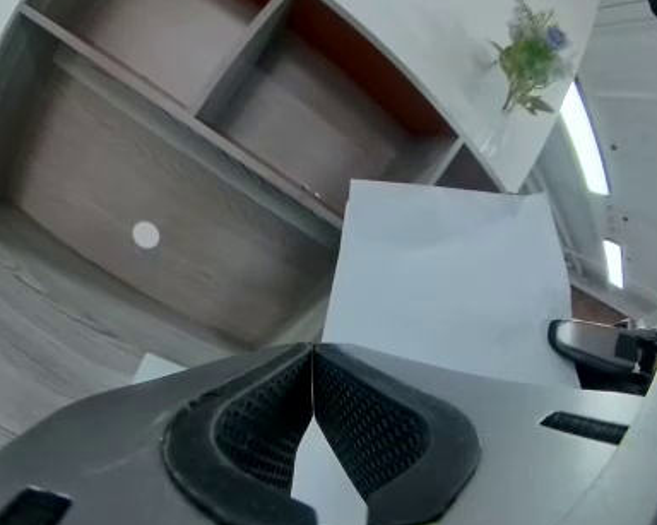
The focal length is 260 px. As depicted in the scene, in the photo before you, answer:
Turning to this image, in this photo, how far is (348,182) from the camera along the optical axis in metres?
0.451

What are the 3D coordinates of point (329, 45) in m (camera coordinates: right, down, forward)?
(0.008, -0.316, 0.299)

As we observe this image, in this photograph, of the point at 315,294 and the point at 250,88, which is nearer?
the point at 250,88

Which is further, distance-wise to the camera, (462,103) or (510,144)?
(510,144)

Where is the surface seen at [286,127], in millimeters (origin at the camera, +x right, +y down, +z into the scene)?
(-67, -220, 380)

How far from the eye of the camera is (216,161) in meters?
0.361

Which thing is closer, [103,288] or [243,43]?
[243,43]

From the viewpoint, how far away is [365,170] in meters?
0.451

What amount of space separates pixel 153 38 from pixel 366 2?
36.5 centimetres

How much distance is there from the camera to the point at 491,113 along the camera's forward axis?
0.465 m

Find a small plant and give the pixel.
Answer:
(529, 64)

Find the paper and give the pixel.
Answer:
(445, 279)

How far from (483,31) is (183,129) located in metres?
0.632

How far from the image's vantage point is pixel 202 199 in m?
0.392

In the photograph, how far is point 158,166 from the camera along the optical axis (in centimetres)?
34.7

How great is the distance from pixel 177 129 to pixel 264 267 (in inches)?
11.26

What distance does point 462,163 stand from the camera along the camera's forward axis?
1.315 ft

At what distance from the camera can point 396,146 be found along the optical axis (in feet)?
1.469

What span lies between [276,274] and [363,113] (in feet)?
1.108
